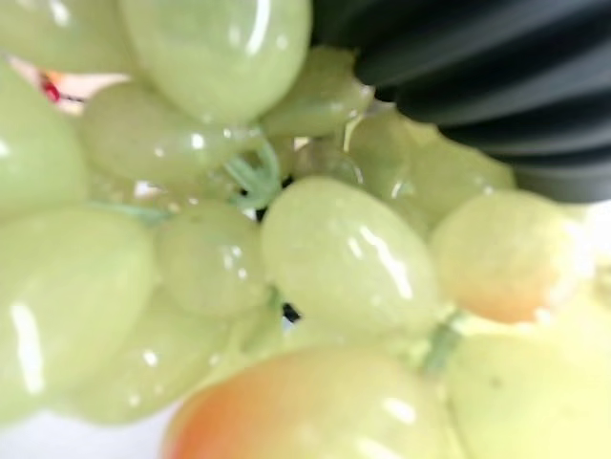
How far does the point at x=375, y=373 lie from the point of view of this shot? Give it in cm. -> roughly 6.8 centimetres
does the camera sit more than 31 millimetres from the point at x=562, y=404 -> yes
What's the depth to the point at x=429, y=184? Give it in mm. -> roughly 89 millimetres
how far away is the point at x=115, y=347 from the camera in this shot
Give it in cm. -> roughly 7.3 centimetres
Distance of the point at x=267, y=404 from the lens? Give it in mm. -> roughly 63 millimetres
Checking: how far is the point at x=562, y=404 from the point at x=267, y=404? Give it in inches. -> roughly 3.0 inches
